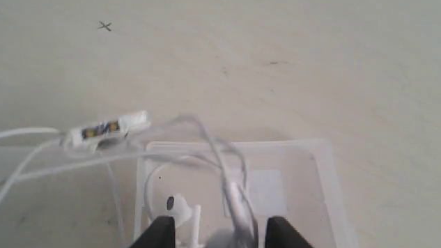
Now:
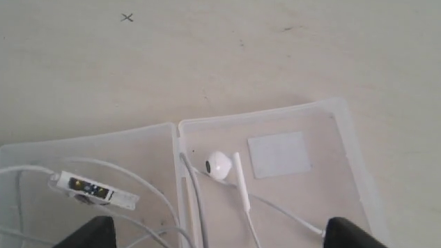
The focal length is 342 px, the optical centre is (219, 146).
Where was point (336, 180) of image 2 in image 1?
[313, 228]
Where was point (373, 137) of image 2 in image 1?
[353, 185]
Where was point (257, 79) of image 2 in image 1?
[237, 108]
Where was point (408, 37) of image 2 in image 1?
[392, 87]
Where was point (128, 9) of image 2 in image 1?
[107, 18]
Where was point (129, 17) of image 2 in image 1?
[108, 26]
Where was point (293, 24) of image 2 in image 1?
[279, 59]
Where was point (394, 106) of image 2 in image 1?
[376, 155]
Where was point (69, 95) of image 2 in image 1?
[24, 99]
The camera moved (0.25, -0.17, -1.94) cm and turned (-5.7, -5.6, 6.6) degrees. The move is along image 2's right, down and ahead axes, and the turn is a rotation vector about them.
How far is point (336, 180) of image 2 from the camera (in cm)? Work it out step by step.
Same point in image 1: (313, 228)
Lens distortion: small
With the camera's turn undone = (313, 228) rotated by (5.7, 5.6, -6.6) degrees = (355, 182)
Parallax in x = 355 - 336 = 19 px
Pixels from centre = 355 - 219 = 136 px
Depth = (focal length * move right - pixels from centre * move ahead) / parallax = (342 * 0.25 - 136 * (-1.94)) / 19 = (85.5 - (-263.84)) / 19 = 349.34 / 19 = 18.4 cm
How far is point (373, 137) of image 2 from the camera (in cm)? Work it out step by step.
Same point in image 1: (353, 185)
Lens distortion: small
With the camera's turn undone = (353, 185) rotated by (5.7, 5.6, -6.6) degrees = (394, 134)
Parallax in x = 394 - 373 = 21 px
Pixels from centre = 394 - 219 = 175 px
Depth = (focal length * move right - pixels from centre * move ahead) / parallax = (342 * 0.25 - 175 * (-1.94)) / 21 = (85.5 - (-339.5)) / 21 = 425 / 21 = 20.2 cm
